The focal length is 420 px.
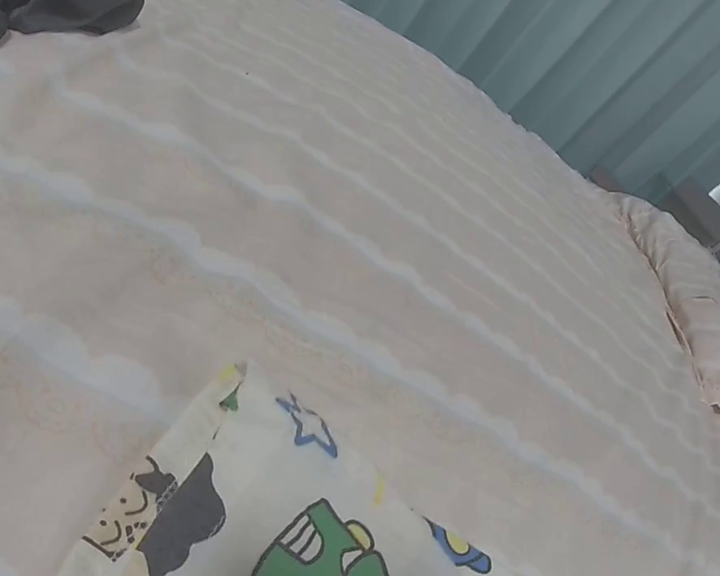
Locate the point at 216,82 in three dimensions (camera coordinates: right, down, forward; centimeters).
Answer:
(-10.7, -16.6, 32.0)

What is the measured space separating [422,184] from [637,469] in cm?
29.8

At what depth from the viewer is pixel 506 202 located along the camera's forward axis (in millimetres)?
492

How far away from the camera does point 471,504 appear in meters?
0.17

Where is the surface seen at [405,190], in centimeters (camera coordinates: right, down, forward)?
(3.7, -7.9, 35.1)

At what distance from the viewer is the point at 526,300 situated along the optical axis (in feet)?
1.13

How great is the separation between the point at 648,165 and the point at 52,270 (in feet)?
5.71

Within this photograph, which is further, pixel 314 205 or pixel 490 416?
pixel 314 205

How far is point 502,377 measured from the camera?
25.1cm

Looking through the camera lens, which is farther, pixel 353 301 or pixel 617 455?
pixel 617 455

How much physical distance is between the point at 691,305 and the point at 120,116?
34.08 inches

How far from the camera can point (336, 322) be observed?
0.20m

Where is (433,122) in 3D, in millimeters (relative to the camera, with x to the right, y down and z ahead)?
(95, -218, 556)

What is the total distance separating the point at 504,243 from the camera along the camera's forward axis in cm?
40.0

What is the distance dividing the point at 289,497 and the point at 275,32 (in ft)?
1.79

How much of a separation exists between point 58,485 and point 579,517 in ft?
0.85

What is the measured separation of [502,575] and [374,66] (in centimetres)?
64.9

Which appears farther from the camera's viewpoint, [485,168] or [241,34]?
[485,168]

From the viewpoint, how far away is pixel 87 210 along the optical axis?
0.17m

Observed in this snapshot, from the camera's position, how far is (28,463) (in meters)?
0.10

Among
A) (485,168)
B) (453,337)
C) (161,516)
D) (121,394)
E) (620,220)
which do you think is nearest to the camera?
(161,516)

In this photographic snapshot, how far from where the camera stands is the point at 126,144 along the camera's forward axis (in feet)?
0.70

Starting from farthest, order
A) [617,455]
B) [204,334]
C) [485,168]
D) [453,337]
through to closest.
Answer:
1. [485,168]
2. [617,455]
3. [453,337]
4. [204,334]
